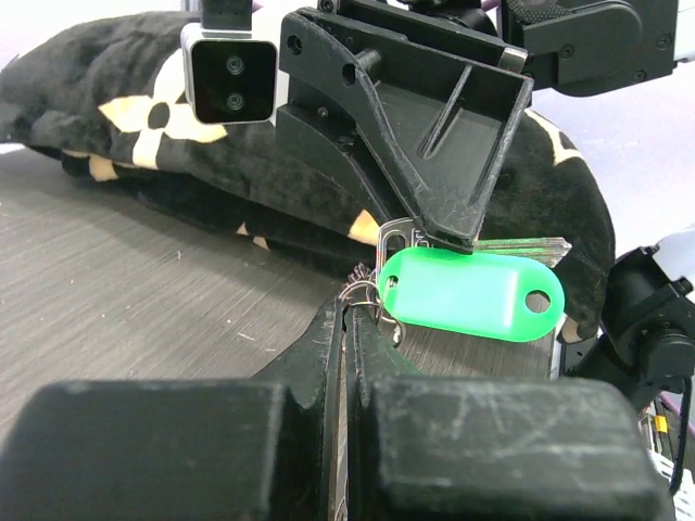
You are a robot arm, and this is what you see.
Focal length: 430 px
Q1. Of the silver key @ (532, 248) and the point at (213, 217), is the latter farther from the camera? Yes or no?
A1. Yes.

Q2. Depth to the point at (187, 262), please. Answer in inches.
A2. 17.9 in.

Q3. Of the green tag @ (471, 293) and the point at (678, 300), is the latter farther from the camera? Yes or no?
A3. Yes.

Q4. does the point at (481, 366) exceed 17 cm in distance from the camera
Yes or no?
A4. Yes.

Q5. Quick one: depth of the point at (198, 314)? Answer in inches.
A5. 15.7 in.

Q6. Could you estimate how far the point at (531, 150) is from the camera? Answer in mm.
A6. 359 mm.

